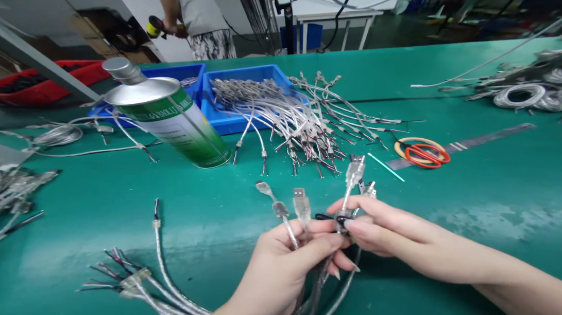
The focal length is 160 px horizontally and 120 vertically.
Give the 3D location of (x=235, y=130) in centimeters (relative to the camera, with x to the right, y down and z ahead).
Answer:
(-10.4, -8.4, 39.6)

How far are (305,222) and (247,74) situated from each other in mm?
660

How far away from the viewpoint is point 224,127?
38.8cm

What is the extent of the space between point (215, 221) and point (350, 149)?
0.31m

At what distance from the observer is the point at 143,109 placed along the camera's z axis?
20.2cm

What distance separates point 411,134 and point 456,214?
0.24 meters

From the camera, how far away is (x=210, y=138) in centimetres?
28.9

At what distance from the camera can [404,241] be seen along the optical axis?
118 mm

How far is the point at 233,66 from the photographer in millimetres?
1057

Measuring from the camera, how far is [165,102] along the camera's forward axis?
0.21m

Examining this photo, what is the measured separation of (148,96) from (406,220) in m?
0.31

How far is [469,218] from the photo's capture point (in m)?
0.23

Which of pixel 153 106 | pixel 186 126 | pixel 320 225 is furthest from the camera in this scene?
pixel 186 126

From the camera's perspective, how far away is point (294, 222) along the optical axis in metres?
0.17

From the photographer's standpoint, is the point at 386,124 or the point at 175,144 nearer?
the point at 175,144

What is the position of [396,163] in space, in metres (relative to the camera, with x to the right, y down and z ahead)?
(0.232, 0.017, 0.311)

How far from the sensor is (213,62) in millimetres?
1114

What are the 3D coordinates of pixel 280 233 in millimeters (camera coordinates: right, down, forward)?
(0, 103, 162)

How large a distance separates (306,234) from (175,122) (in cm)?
24.5

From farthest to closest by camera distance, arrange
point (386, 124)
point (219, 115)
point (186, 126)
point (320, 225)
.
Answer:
1. point (219, 115)
2. point (386, 124)
3. point (186, 126)
4. point (320, 225)

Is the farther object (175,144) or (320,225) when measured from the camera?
(175,144)

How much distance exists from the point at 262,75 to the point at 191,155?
48.5 centimetres

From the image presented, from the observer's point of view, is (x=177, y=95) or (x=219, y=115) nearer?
(x=177, y=95)
